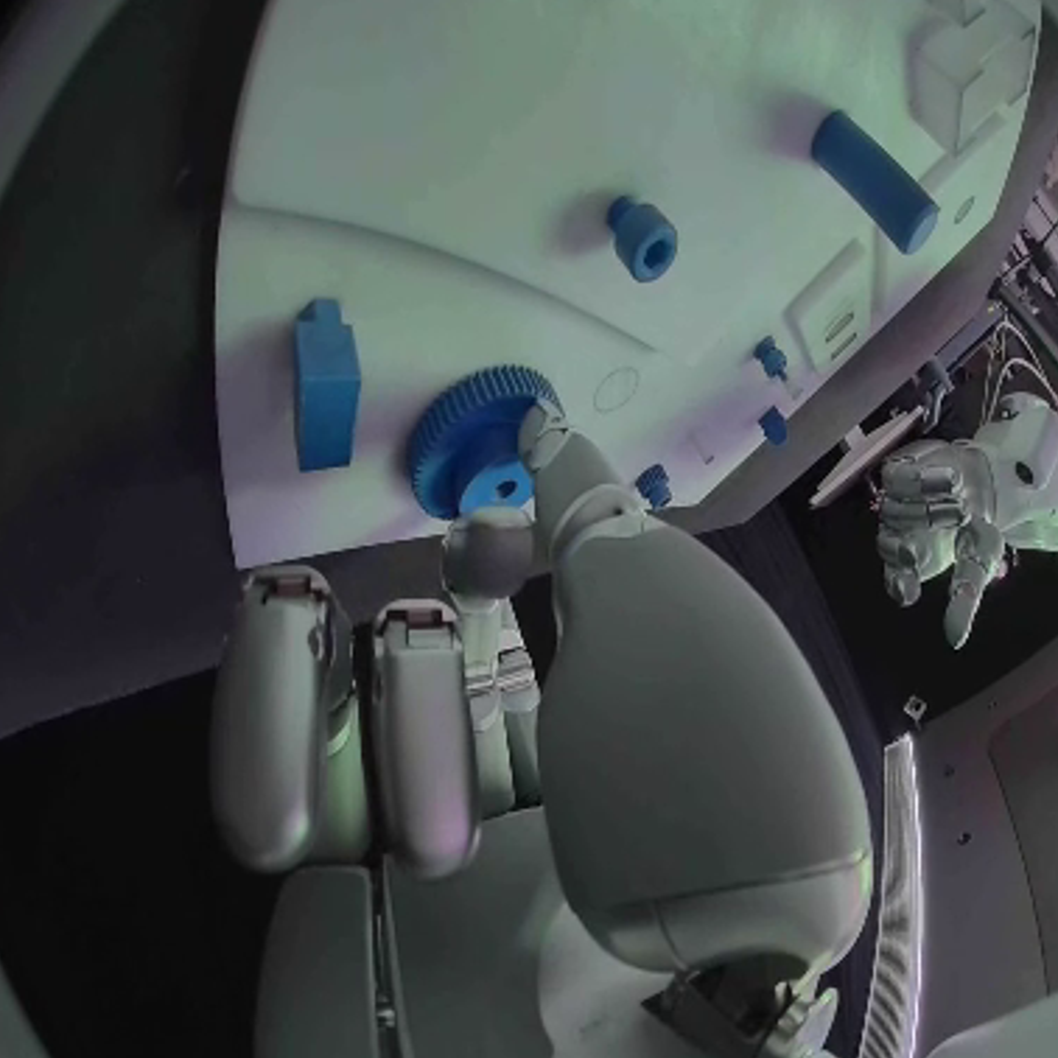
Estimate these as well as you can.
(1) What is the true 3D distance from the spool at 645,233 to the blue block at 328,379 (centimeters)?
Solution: About 6.8 centimeters, straight-line.
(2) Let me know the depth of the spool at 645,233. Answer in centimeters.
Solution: The spool at 645,233 sits about 6.7 centimeters away.
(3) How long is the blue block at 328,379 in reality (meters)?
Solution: Looks like 0.031 meters.
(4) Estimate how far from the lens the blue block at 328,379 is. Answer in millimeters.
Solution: It's about 58 millimeters away.
